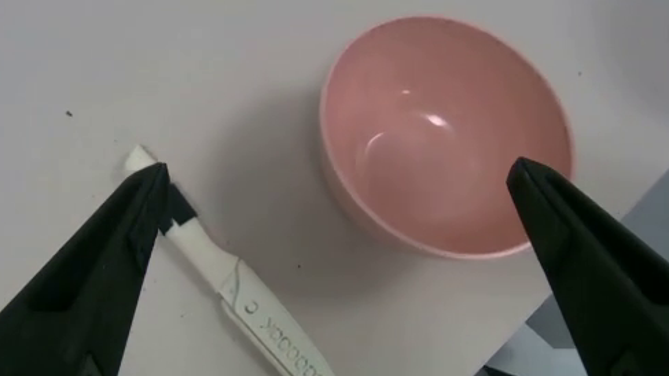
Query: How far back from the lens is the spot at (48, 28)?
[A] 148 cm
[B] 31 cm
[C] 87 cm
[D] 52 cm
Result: B
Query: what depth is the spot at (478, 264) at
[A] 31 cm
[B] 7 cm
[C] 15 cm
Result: A
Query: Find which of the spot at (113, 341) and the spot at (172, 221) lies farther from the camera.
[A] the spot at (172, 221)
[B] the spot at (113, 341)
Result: A
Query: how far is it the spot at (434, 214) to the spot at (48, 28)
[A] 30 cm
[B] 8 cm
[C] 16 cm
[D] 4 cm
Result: A
